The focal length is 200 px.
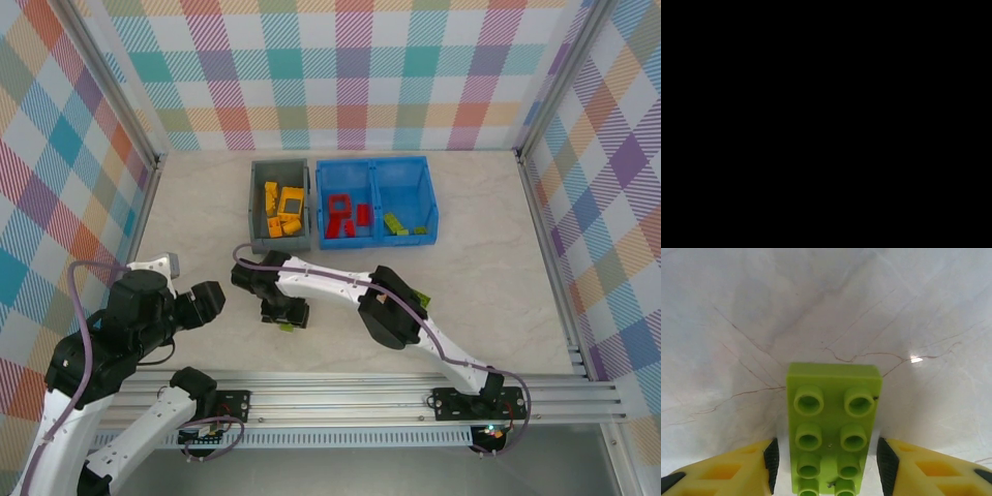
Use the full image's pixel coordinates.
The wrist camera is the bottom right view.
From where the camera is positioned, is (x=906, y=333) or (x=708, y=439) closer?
(x=906, y=333)

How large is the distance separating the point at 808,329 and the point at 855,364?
0.02 metres

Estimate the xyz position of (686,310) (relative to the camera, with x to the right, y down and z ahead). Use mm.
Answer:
(-44, -20, 64)

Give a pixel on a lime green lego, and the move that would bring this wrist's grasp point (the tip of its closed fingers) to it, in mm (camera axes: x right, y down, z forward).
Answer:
[834, 435], offset (2, -12, -17)

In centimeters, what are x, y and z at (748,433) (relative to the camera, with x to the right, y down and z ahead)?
(-3.3, 2.6, 8.8)

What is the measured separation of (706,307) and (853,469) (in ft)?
0.26

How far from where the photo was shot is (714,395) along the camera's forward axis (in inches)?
3.10

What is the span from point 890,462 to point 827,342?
2.01 inches

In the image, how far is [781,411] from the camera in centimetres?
8.3

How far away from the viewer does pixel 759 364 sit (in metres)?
0.07

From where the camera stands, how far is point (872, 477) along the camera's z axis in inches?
4.08

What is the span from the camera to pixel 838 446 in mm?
79

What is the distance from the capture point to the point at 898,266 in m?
0.06

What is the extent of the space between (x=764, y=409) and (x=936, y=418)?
0.07m

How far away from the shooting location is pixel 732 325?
0.07m

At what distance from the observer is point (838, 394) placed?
68 mm

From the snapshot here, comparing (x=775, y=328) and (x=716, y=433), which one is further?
(x=716, y=433)
